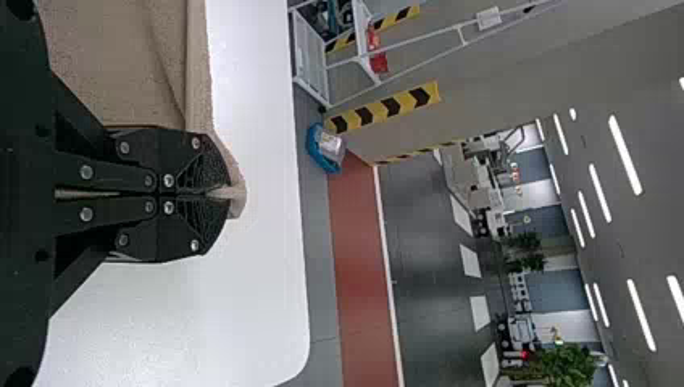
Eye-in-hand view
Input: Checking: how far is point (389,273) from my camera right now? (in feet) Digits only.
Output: 9.6
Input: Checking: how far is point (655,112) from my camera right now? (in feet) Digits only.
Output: 13.1
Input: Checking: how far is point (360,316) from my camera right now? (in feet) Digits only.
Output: 7.5
